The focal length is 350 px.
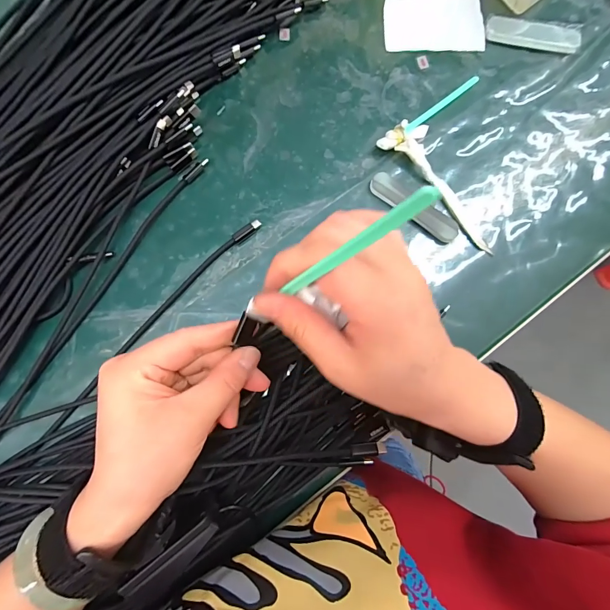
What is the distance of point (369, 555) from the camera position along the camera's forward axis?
0.191 metres

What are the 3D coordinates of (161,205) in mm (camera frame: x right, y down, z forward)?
(-121, -84, 301)

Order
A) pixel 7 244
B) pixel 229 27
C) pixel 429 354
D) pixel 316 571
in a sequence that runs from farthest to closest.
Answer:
1. pixel 229 27
2. pixel 7 244
3. pixel 316 571
4. pixel 429 354

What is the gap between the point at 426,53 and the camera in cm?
33.6

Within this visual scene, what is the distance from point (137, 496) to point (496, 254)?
31.9 centimetres

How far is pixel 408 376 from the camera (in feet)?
0.512

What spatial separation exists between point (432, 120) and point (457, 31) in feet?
0.316

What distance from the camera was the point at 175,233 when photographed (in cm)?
29.8

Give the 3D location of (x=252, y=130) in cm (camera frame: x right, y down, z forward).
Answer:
(-4.6, -15.3, 31.6)

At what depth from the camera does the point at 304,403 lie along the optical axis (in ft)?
0.840

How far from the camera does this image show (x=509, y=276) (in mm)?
306

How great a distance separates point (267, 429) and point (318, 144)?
243mm

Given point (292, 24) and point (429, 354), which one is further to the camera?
point (292, 24)

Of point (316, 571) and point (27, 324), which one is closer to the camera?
point (316, 571)

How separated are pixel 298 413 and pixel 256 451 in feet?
0.130

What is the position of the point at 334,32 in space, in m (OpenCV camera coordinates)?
(0.028, -0.253, 0.337)

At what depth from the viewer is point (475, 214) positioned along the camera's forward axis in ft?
1.020

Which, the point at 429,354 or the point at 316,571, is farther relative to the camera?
the point at 316,571

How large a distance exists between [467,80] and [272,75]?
0.180m

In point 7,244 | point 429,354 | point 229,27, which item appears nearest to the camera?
point 429,354

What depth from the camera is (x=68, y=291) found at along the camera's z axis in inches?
11.15

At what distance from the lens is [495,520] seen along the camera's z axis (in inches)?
15.92

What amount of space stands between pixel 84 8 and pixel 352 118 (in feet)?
0.793
